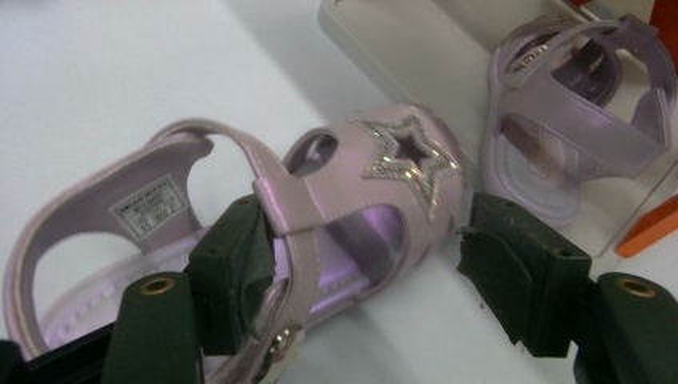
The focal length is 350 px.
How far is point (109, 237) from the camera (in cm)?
13.8
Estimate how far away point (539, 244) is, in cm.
7.1
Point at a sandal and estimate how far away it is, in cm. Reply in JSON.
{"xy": [582, 151], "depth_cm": 14.1}
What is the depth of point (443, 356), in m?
0.14
